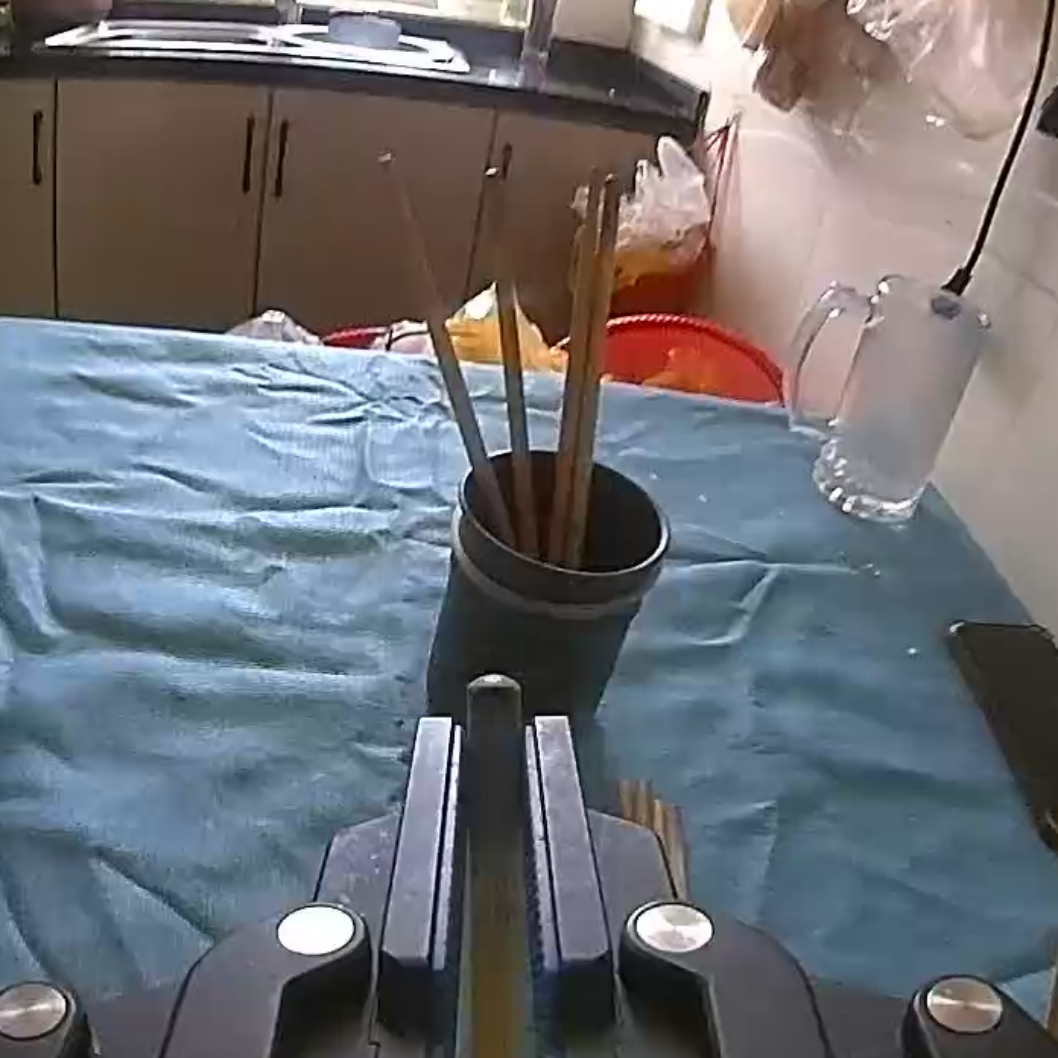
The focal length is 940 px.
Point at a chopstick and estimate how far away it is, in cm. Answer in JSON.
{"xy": [471, 441], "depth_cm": 35.1}
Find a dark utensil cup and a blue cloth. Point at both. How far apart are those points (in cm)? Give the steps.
Dark utensil cup: at (548, 627), depth ≈ 33.9 cm
Blue cloth: at (66, 701), depth ≈ 35.1 cm
Difference across the image ≈ 19.9 cm
Depth difference = 35.1 - 33.9 = 1.2 cm
Straight-line distance = √(difference across the image² + depth difference²) = √(19.9² + 1.2²) = 19.9 cm
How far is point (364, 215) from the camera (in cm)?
152.4
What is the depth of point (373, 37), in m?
1.541
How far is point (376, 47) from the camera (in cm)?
153.8
